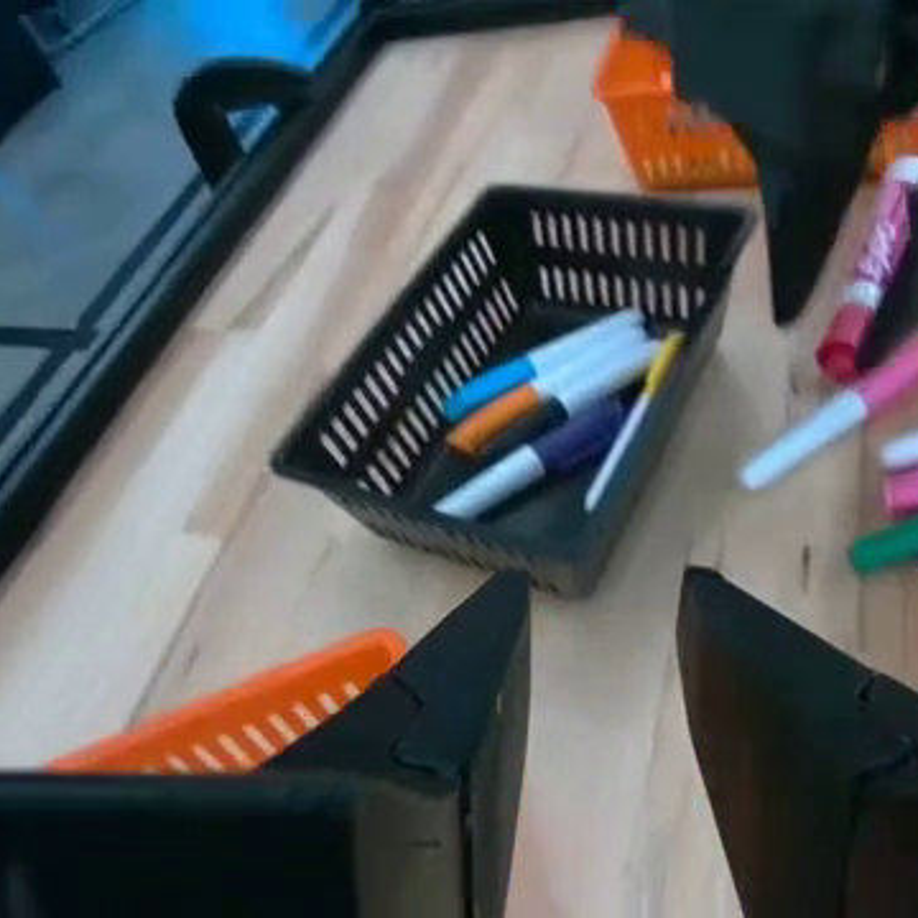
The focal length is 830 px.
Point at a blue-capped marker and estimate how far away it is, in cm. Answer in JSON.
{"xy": [524, 368], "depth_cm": 32.2}
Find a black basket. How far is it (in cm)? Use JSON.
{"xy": [554, 256], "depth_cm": 33.9}
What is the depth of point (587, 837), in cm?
22.2
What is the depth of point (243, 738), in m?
0.214
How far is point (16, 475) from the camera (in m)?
0.348
